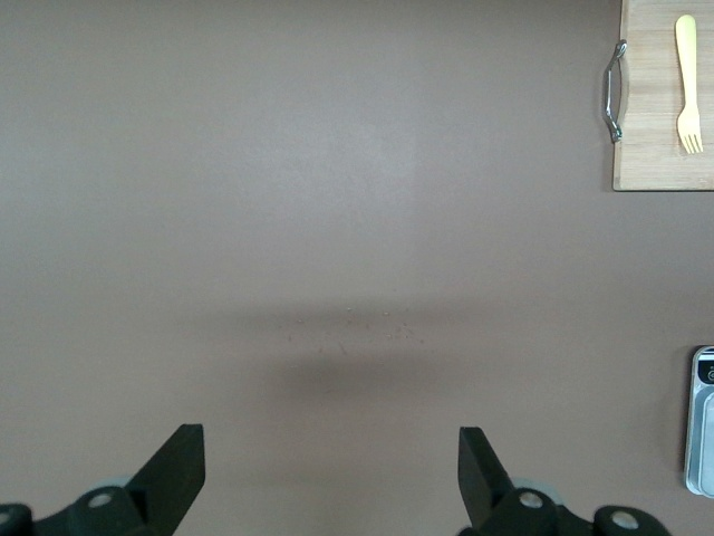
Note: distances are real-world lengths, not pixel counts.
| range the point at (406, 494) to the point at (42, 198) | 24.1 inches |
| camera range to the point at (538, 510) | 3.9 inches |
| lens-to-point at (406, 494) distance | 23.3 inches |
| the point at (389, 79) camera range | 20.6 inches |
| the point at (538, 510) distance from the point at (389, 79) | 20.2 inches |
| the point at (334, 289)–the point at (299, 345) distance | 3.4 inches |
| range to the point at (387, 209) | 21.4 inches |
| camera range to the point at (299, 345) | 22.2 inches |
